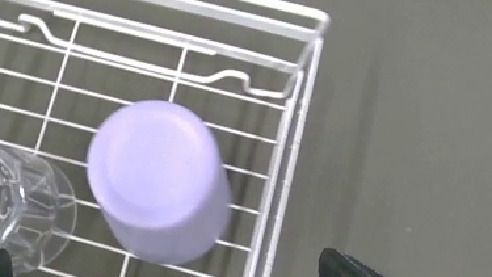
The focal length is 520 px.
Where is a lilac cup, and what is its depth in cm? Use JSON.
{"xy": [155, 168], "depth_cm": 23.4}
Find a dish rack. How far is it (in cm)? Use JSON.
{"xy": [33, 37], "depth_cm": 43.2}
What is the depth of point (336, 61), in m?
0.419
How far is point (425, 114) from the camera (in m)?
0.409
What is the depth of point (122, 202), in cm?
23.2
